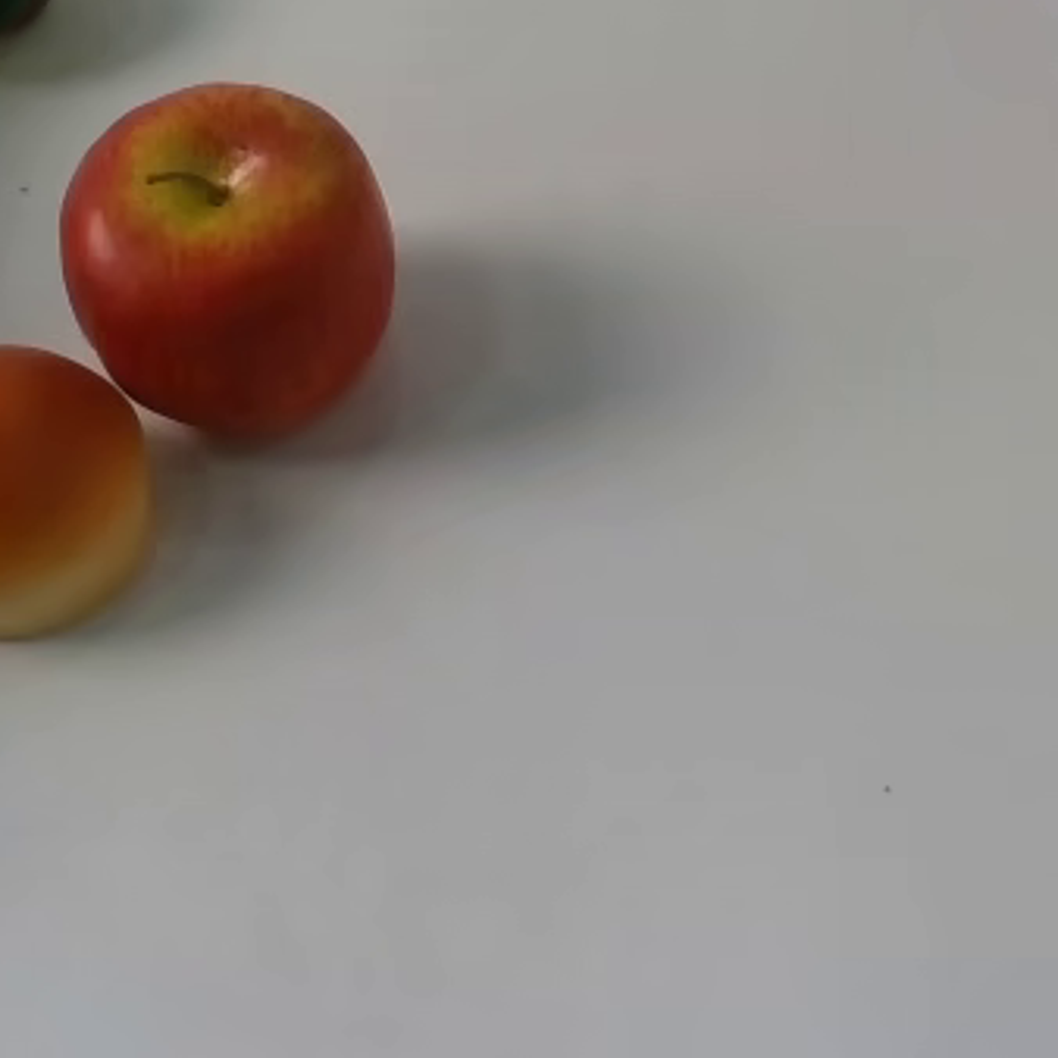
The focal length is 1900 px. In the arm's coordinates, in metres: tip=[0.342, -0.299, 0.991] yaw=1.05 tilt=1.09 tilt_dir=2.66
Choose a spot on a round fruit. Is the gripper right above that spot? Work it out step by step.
Round fruit: at (1, 489)
Going straight down, the gripper lands: below the image
Gap right in the image ~ -0.143 m
Gap up in the image ~ 0.184 m
Image right, in the arm's axes = (cos(yaw), sin(yaw)) = (cos(1.05), sin(1.05)) = (0.498, 0.867)
Image up, in the arm's axes = (-sin(yaw), cos(yaw)) = (-0.867, 0.498)
Move = gap right * image right + gap up * image up = -0.143 * (0.498, 0.867) + 0.184 * (-0.867, 0.498) = (-0.231, -0.032) m
New position = tip + move = (0.342, -0.299) + (-0.231, -0.032) = (0.111, -0.331) m
Distance to move = sqrt((-0.231)**2 + (-0.032)**2) = 0.233 m
Lined up (within 0.02 m)? 0.233 >= 0.02, so no
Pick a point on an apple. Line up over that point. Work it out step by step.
Apple: at (226, 251)
Going straight down, the gripper lands: below the image
Gap right in the image ~ -0.097 m
Gap up in the image ~ 0.237 m
Image right, in the arm's axes = (cos(yaw), sin(yaw)) = (cos(1.05), sin(1.05)) = (0.498, 0.867)
Image up, in the arm's axes = (-sin(yaw), cos(yaw)) = (-0.867, 0.498)
Move = gap right * image right + gap up * image up = -0.097 * (0.498, 0.867) + 0.237 * (-0.867, 0.498) = (-0.254, 0.034) m
New position = tip + move = (0.342, -0.299) + (-0.254, 0.034) = (0.088, -0.265) m
Distance to move = sqrt((-0.254)**2 + 0.034**2) = 0.256 m
Lined up before moving (within 0.02 m)? 0.256 >= 0.02, so no
